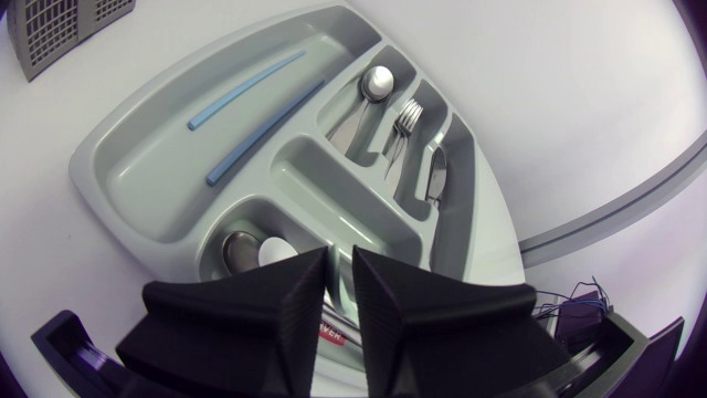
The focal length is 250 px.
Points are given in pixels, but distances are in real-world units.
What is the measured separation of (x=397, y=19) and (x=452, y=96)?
22.7 centimetres

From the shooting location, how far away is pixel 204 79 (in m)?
0.149

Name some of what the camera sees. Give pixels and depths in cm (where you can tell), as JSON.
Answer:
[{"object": "spoon", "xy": [376, 82], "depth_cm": 29.3}, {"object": "organizer", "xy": [298, 176], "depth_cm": 17.6}, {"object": "fork", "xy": [408, 116]}, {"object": "knife", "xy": [435, 176], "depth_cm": 30.8}]

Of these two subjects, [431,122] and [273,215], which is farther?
[431,122]

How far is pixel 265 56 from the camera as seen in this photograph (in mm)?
216

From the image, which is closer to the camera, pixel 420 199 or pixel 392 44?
pixel 420 199

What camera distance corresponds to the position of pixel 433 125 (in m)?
0.311

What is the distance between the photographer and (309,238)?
140 millimetres

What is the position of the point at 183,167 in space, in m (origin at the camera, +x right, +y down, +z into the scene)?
(-0.104, -0.012, 0.140)

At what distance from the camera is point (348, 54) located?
12.60 inches

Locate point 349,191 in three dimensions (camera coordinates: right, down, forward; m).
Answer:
(0.004, 0.004, 0.176)

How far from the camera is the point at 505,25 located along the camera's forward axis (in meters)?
0.372

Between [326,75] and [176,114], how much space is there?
0.599 feet

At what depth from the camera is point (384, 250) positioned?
19.7cm

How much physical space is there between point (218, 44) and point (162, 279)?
149 millimetres

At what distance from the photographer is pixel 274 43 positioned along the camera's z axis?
8.27 inches

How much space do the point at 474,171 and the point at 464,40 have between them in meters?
0.353

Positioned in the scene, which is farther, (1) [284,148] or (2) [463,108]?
(2) [463,108]
